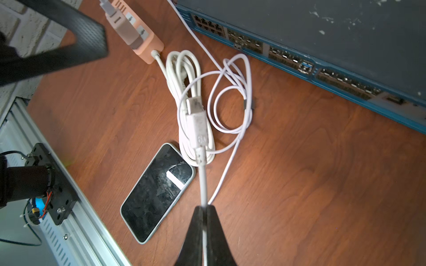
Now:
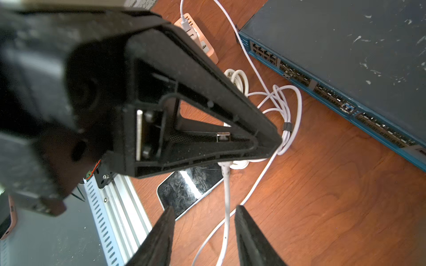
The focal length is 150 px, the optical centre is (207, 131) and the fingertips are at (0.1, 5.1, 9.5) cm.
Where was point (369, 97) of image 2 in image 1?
[326, 50]
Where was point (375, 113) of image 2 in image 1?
[334, 67]
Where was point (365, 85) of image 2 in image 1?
[319, 36]
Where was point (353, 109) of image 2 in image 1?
[311, 67]
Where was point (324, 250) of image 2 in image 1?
[308, 232]
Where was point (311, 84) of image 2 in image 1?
[264, 49]
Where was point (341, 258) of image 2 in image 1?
[327, 236]
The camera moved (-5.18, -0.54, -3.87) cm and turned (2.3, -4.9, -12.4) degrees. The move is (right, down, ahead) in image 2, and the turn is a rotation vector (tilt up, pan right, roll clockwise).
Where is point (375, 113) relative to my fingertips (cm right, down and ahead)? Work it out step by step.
Same point in image 1: (334, 67)
Lens distortion: small, but non-square pixels can throw off triangulation
Depth ≈ 19.1 cm
Right of the camera ≈ 21.6 cm
Down from the camera ≈ -2.1 cm
From the fingertips = (right, down, depth) - fingertips = (21.6, -2.1, 19.1) - (0.1, 5.1, 9.5) = (21.5, -7.2, 9.6) cm
Between the fingers? no
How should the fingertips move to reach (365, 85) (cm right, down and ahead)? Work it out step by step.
Same point in image 1: (319, 36)
Lens distortion: small, but non-square pixels can throw off triangulation
Depth ≈ 20.0 cm
Right of the camera ≈ 21.3 cm
Down from the camera ≈ -5.8 cm
From the fingertips = (right, down, depth) - fingertips = (21.3, -5.8, 20.0) - (0.1, 5.1, 9.5) = (21.2, -10.9, 10.5) cm
Between the fingers? no
